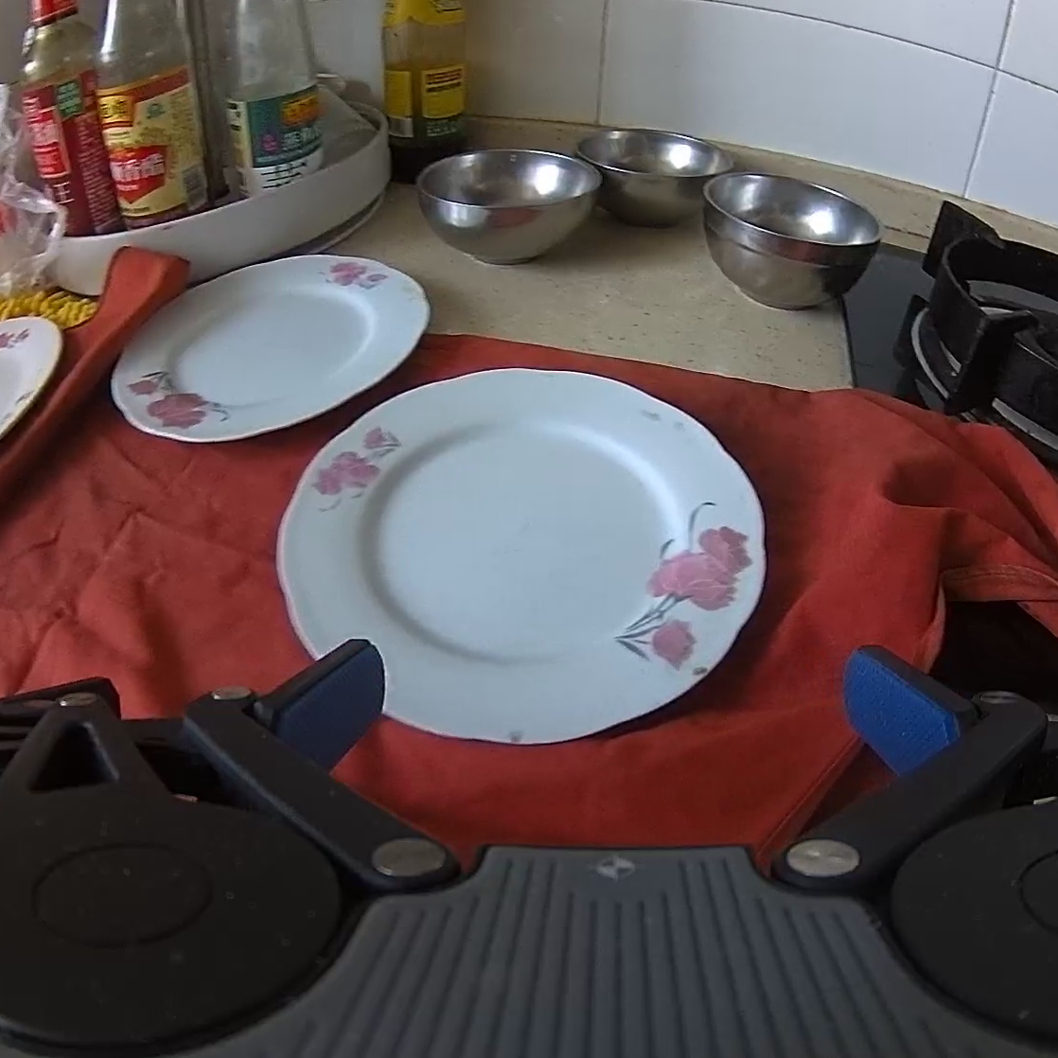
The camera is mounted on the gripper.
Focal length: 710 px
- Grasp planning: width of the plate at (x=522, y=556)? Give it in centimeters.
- Probably around 17.7 cm.
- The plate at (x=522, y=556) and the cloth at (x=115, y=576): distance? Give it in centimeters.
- Straight line: 16.9 cm.
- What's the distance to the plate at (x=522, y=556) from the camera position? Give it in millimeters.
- It's 254 mm away.
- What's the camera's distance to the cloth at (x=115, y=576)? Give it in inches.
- Approximately 9.1 in.
